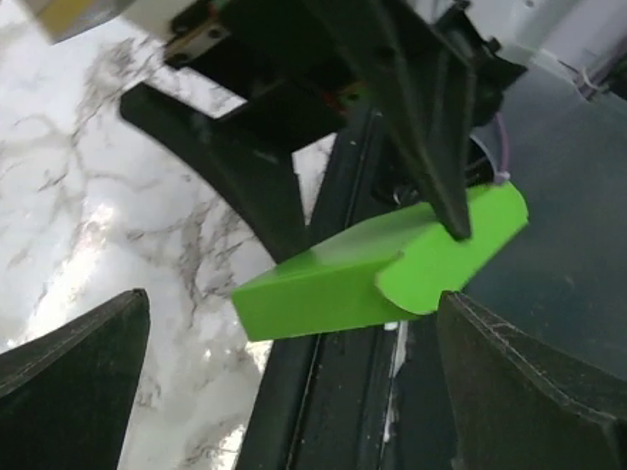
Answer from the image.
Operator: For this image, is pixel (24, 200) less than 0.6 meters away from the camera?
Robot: yes
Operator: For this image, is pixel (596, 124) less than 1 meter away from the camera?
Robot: yes
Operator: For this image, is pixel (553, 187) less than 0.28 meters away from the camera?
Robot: no
